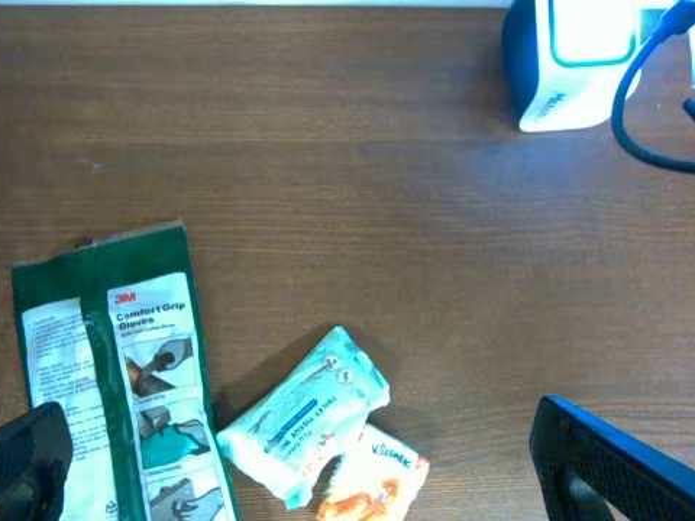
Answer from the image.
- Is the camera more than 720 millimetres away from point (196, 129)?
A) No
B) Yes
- A
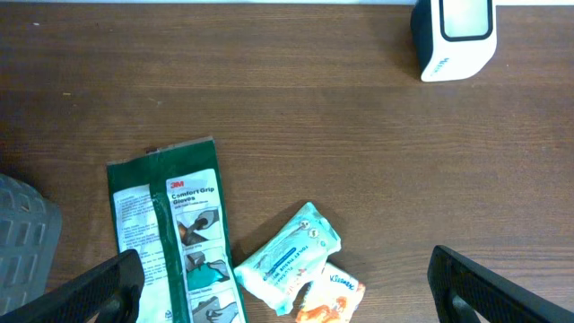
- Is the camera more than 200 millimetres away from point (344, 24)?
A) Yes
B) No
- A
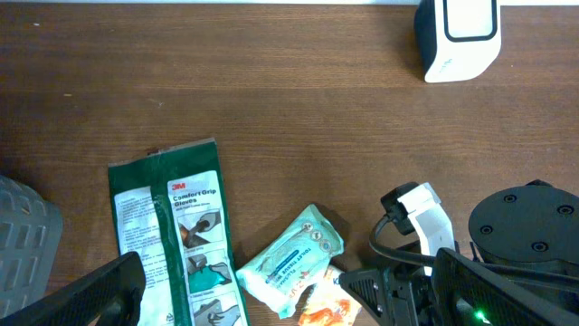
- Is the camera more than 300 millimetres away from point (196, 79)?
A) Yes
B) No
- A
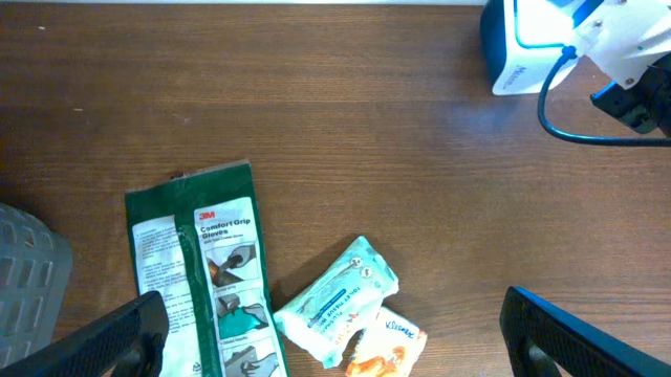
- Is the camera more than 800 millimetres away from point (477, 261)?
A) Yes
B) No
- B
